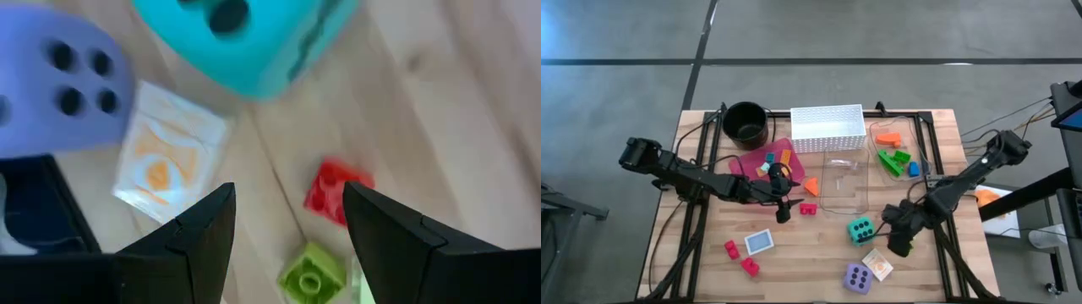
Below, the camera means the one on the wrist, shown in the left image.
Question: Operator question: how far should I jog the arm left/right and up/down to center on the purple die @ (58, 80)? I need it in centimetres. Answer in a sentence.
Answer: Correction is 12.7 cm to the left and 3.9 cm up.

Question: The green brick @ (313, 274): nearer than 5 cm to the end effector's fingertips?
Answer: nope

Question: Of the small red brick @ (333, 190) and the printed card @ (169, 156), which do my fingertips lie closer to? Answer in a sentence.
Answer: The small red brick is nearer.

Question: would 10 cm of forward travel leave the gripper short of the purple die @ (58, 80)
Answer: nope

